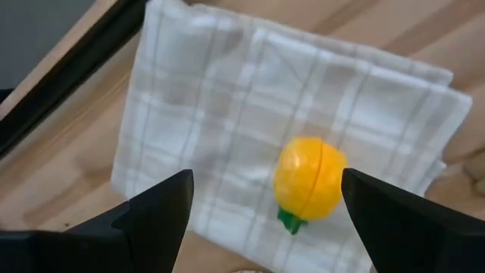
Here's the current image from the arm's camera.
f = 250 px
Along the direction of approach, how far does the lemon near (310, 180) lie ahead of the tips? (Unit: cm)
3.3 cm.
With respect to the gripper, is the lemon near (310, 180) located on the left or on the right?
Right.
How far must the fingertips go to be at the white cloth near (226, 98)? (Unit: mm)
100 mm.
